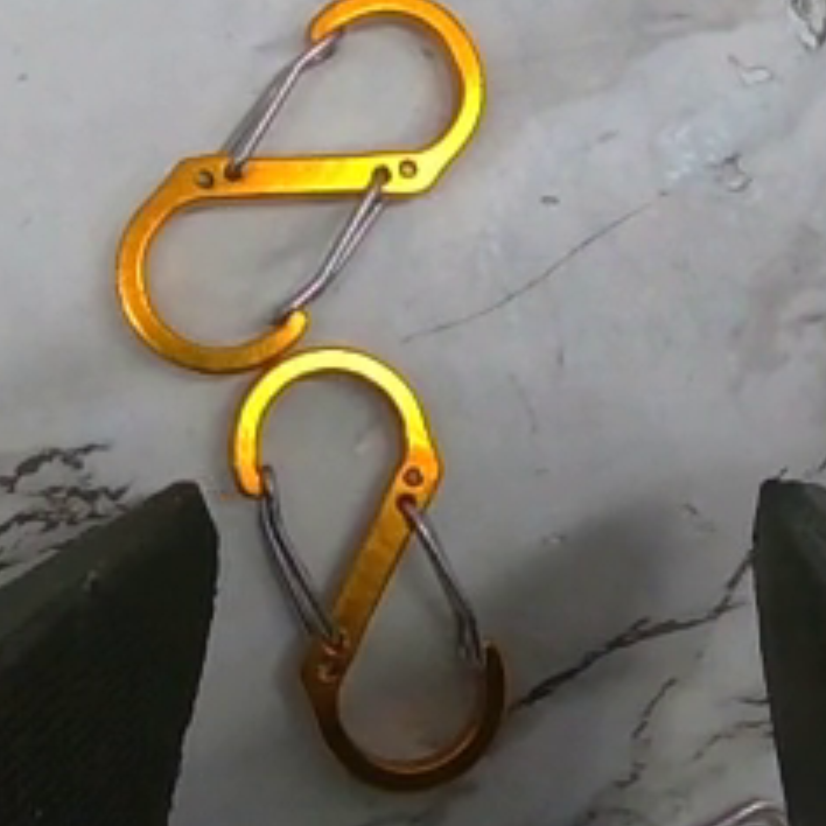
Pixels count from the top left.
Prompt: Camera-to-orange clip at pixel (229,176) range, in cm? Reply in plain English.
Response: The camera is 15.2 cm from the orange clip at pixel (229,176).

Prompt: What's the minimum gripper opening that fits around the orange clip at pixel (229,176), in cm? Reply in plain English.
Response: The orange clip at pixel (229,176): about 1.8 cm.

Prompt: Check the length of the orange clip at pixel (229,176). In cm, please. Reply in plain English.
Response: Roughly 5.1 cm at its longest.

